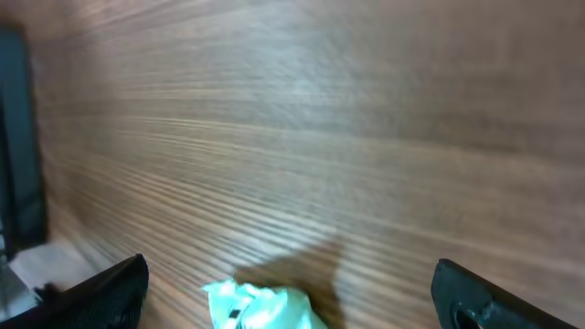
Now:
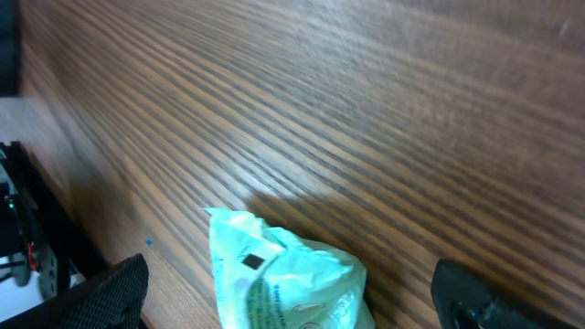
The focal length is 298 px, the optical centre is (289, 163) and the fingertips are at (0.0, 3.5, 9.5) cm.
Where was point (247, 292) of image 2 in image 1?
out of view
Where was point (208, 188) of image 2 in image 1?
[204, 273]
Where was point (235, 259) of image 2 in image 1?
[225, 316]
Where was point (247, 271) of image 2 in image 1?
[231, 321]
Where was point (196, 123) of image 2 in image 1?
[185, 228]
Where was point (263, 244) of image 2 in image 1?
[241, 300]
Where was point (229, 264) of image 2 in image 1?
[222, 321]
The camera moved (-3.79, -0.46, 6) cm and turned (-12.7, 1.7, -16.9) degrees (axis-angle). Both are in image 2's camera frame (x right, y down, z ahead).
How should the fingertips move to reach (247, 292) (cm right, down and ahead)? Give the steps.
Match in image 1: out of view, so can't triangulate
Estimated depth ≈ 10.8 cm
Right of the camera = (x − centre x) × depth ÷ focal length = (247 − 289) × 10.8 ÷ 298 = -1.5 cm
Down from the camera = (y − centre y) × depth ÷ focal length = (292 − 163) × 10.8 ÷ 298 = 4.7 cm
From the fingertips = (right, down, depth) − fingertips = (-1.5, 4.7, 10.8) − (0.0, 3.5, 9.5) = (-1.5, 1.2, 1.3) cm
Between the fingers? maybe
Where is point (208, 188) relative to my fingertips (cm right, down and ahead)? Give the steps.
Match in image 1: (204, 273)
Lens distortion: small
Without the rotation = (204, 273) rotated by (12.7, -1.7, 16.9) degrees = (181, 175)
Disparity in x = 181 − 208 = -27 px
Pixels from centre = 181 − 289 = -108 px
Depth = (focal length × move right − pixels from centre × move ahead) ÷ disparity = (298 × (-3.79) − (-108) × 6) ÷ (-27) = (-1129.42 − (-648)) ÷ (-27) = -481.42 ÷ (-27) = 17.8 cm
Right of the camera = (x − centre x) × depth ÷ focal length = (208 − 289) × 17.8 ÷ 298 = -4.8 cm
Down from the camera = (y − centre y) × depth ÷ focal length = (188 − 163) × 17.8 ÷ 298 = 1.5 cm
From the fingertips = (right, down, depth) − fingertips = (-4.8, 1.5, 17.8) − (0.0, 3.5, 9.5) = (-4.8, -2.0, 8.3) cm
Between the fingers? no
